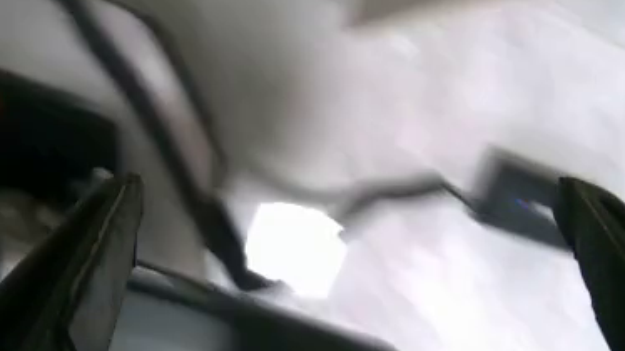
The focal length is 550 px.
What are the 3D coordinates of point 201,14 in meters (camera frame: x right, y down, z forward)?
(-0.142, -0.206, 0.715)

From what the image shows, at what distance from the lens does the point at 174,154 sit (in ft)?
1.705

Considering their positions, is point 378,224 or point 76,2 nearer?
point 76,2

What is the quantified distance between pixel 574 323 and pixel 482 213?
252mm

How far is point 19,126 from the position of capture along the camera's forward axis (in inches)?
19.54

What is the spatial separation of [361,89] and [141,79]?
0.336 meters

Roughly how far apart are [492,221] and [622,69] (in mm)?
281

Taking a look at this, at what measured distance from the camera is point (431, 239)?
802mm

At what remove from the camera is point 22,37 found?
47.9 centimetres

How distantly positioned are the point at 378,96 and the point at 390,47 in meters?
0.065

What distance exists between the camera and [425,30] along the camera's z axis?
2.491ft

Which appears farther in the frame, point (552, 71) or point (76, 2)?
point (552, 71)

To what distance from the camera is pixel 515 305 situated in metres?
0.839

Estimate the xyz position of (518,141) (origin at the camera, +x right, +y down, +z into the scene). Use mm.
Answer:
(293, -48, 784)

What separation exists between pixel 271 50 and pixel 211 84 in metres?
0.091

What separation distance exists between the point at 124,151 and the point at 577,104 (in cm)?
62.1

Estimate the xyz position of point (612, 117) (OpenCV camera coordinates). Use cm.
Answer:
(43.3, -8.3, 79.6)

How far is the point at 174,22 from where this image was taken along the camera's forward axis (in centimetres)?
71.4

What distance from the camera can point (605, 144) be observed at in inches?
31.62

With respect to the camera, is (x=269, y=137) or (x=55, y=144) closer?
(x=55, y=144)

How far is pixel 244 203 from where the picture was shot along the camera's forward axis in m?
0.774
